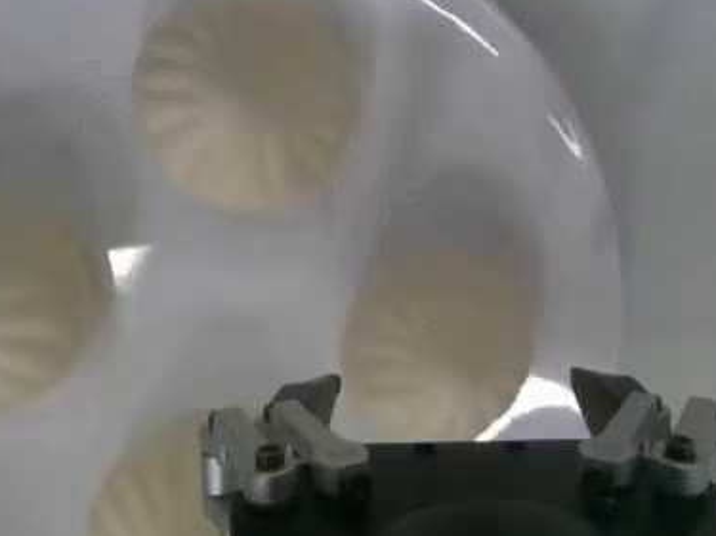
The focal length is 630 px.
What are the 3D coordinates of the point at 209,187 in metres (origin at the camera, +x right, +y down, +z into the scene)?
(-0.046, -0.025, 0.204)

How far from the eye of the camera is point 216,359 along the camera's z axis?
0.699 ft

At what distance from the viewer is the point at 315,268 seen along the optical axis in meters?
0.208

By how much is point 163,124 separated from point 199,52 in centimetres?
2.5

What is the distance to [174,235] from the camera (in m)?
0.208

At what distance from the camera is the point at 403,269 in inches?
8.01

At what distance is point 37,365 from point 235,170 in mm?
88

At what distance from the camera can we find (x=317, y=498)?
0.146 meters

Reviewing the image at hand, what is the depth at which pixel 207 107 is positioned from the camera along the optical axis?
197 mm

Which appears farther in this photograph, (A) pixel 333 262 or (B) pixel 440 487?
(A) pixel 333 262

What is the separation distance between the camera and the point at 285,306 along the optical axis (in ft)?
0.690

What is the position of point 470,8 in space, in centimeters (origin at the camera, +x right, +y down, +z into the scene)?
(3.5, -8.0, 18.8)

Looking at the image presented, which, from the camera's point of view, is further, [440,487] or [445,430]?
[445,430]

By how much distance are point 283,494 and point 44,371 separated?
0.109m

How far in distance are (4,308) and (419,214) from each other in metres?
0.131

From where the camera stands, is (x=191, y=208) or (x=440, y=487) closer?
(x=440, y=487)

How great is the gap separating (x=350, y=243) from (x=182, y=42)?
0.078 meters

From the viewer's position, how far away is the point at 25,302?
20.9 centimetres

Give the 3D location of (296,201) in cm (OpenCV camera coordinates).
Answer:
(-1.9, -2.1, 20.4)

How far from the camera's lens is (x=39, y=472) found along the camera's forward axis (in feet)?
0.714

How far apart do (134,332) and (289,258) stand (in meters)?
0.054
